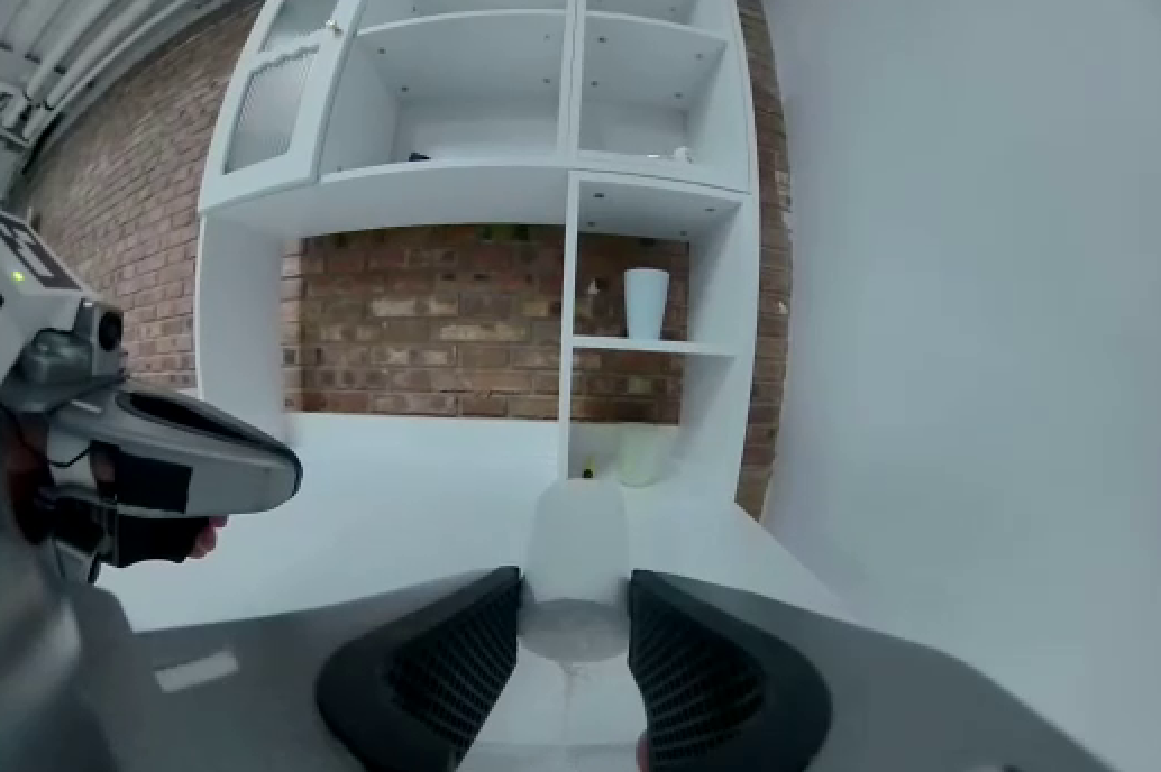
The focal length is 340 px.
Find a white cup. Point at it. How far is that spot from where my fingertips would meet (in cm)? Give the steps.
Where the fingertips would meet: pixel (559, 570), depth ≈ 10.7 cm
White cup: pixel (643, 304), depth ≈ 56.2 cm
Ahead = object depth − fingertip depth = 56.2 − 10.7 = 45.5 cm
Right of the fingertips ≈ 11.4 cm
Down from the fingertips ≈ -23.7 cm
Straight-line distance = √(ahead² + right² + down²) = √(45.5² + 11.4² + (-23.7)²) = 52.6 cm
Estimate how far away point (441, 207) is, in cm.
56.5
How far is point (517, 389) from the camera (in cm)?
80.7
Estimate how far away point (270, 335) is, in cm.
63.0
